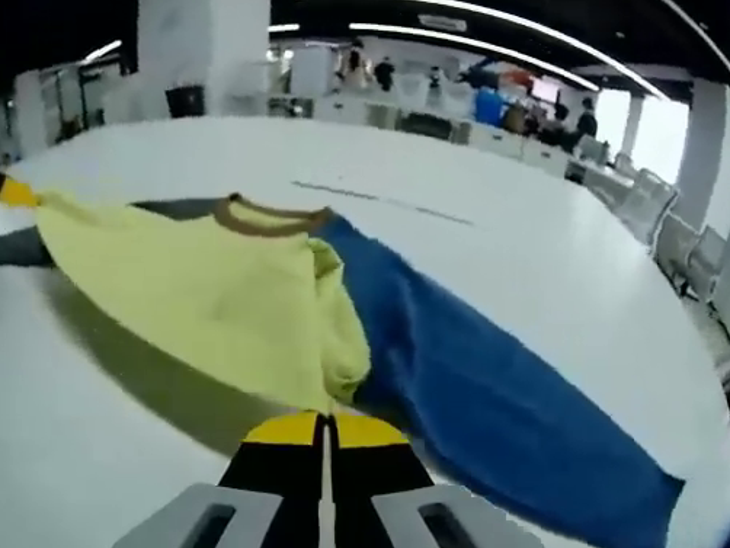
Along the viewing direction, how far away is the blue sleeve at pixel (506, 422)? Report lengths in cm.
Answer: The range from the camera to the blue sleeve at pixel (506, 422) is 15.7cm.
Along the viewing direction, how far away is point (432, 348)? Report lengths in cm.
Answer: The range from the camera to point (432, 348) is 19.5cm.
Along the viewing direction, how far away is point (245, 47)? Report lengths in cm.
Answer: The range from the camera to point (245, 47) is 227.6cm.
